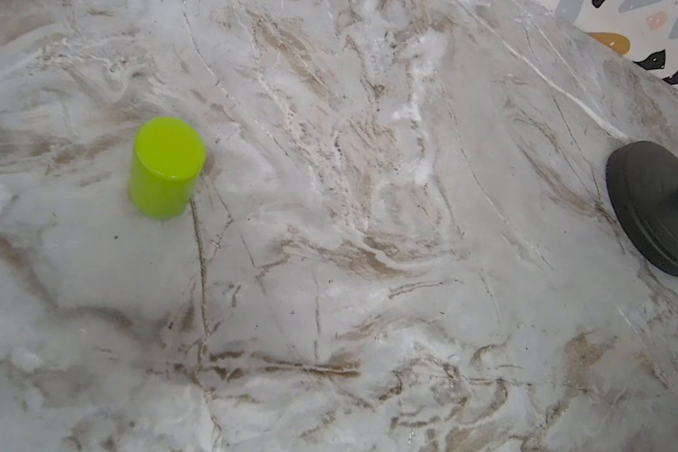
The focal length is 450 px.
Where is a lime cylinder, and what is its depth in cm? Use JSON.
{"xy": [167, 161], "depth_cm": 18.7}
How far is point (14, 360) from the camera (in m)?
0.177
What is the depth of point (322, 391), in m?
0.221
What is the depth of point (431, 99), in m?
0.324
